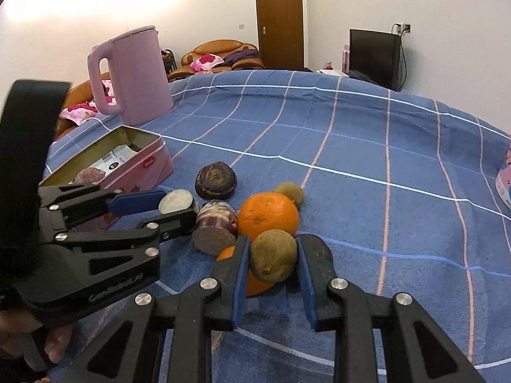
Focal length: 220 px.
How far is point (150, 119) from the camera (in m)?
0.418
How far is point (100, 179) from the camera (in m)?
0.196
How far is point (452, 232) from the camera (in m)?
0.152
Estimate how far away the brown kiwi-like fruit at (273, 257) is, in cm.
11.6
